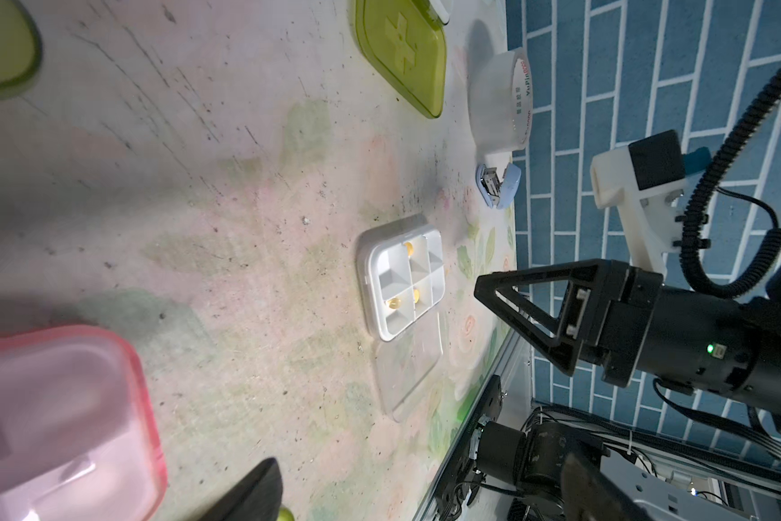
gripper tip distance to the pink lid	10.3 centimeters
